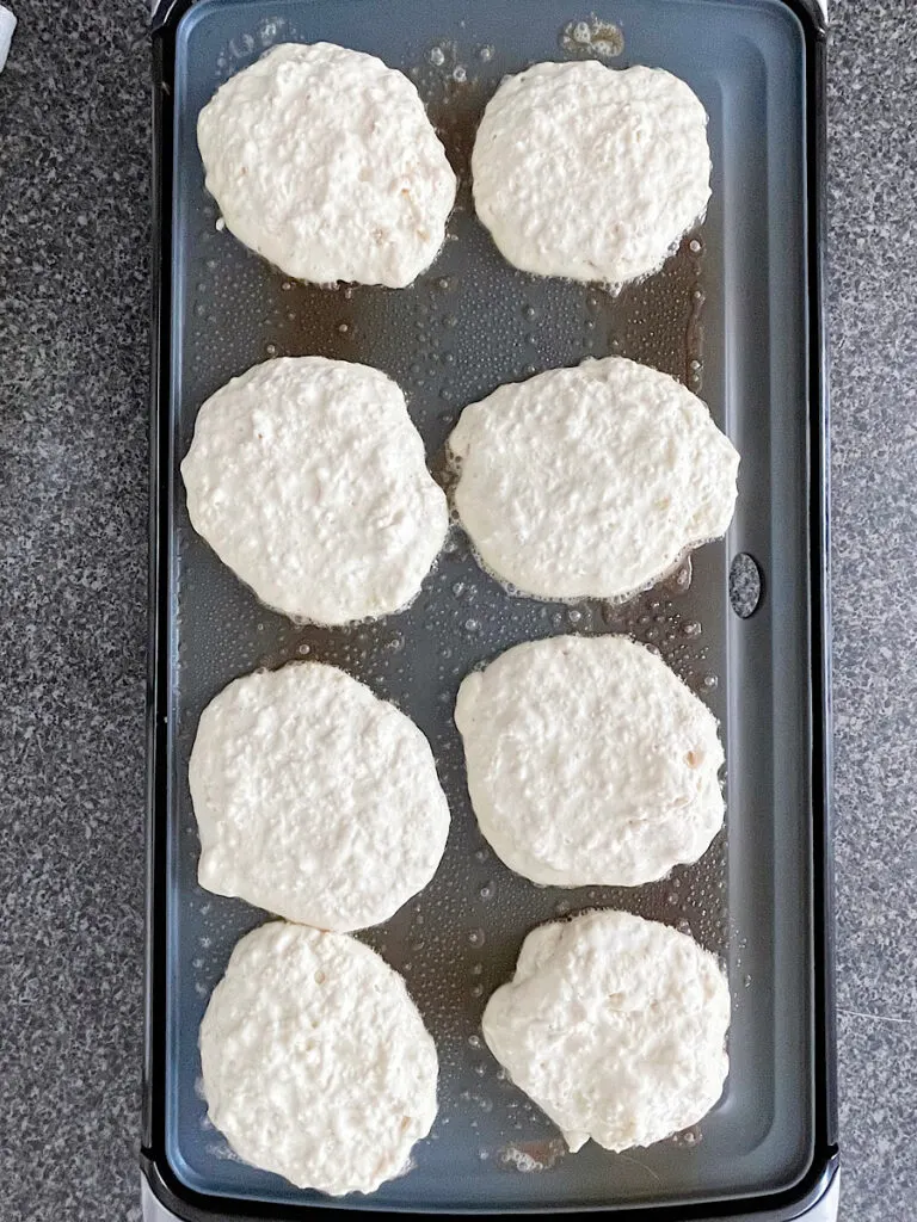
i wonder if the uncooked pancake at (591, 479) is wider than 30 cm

No

